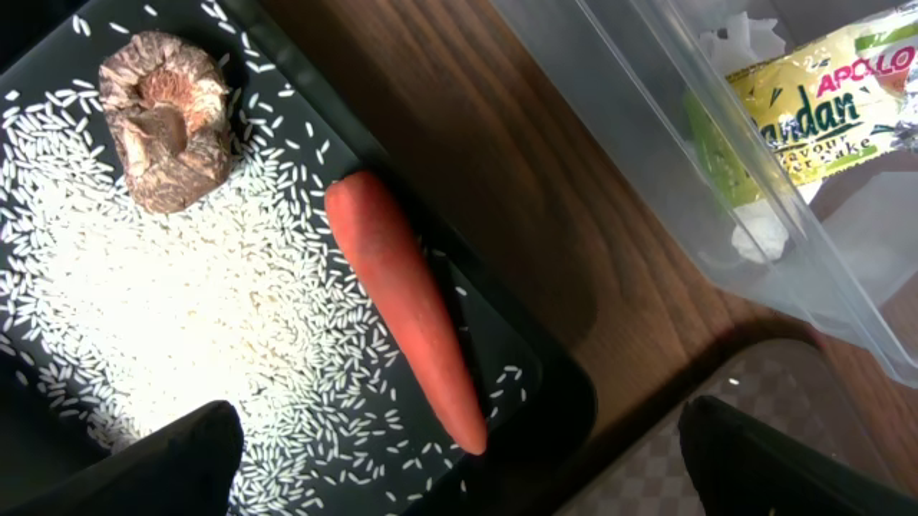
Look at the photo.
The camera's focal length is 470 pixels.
Prompt: What forward distance along the gripper's axis separates the fingertips from the orange carrot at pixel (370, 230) (mm)? Answer in JSON.
Response: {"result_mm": 97}

Prompt: On which side, left or right, of the fingers is the orange carrot? Answer in JSON.
Response: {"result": "left"}

